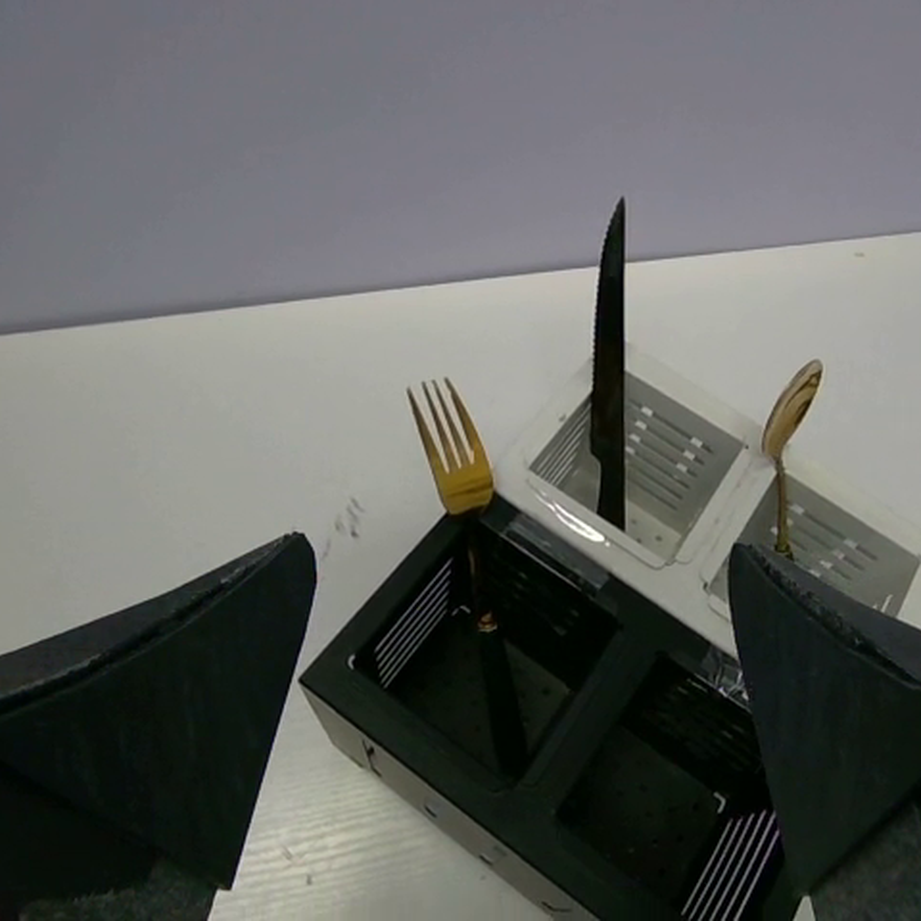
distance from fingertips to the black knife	21.4 cm
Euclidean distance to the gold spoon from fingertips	20.5 cm
